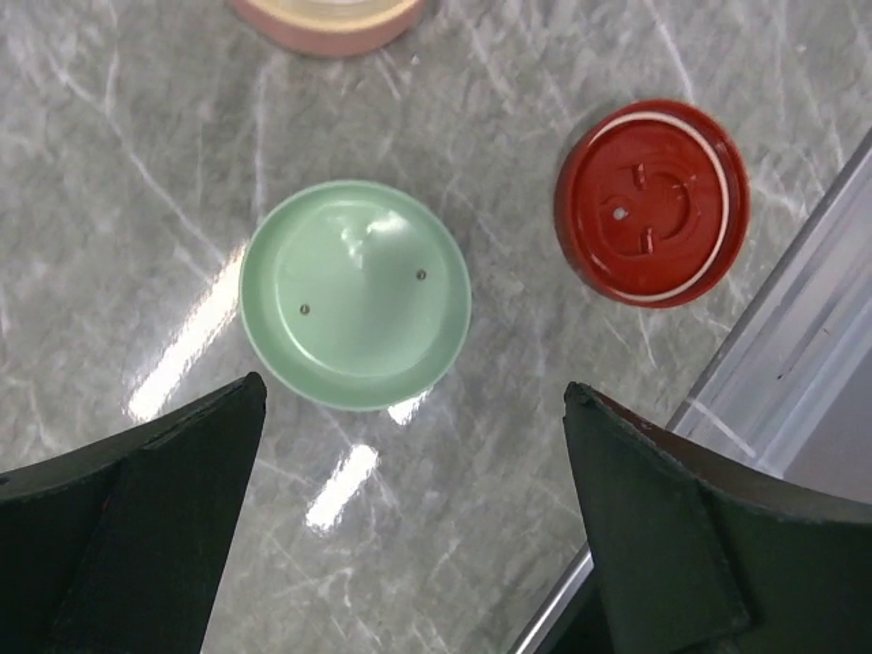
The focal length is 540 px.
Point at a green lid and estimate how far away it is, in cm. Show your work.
Position in the image: (356, 294)
Endpoints: (240, 295), (470, 295)
Size in the image = 470 - 240 = 230 px
True size ≈ 11.2 cm
Depth = focal length * true size / size in the image = 540 * 11.2 / 230 = 26.3 cm
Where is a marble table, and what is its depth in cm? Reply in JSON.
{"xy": [123, 150], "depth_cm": 26.0}
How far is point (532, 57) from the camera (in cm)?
29.7
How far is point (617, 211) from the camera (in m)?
0.31
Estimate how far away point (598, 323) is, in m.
0.32
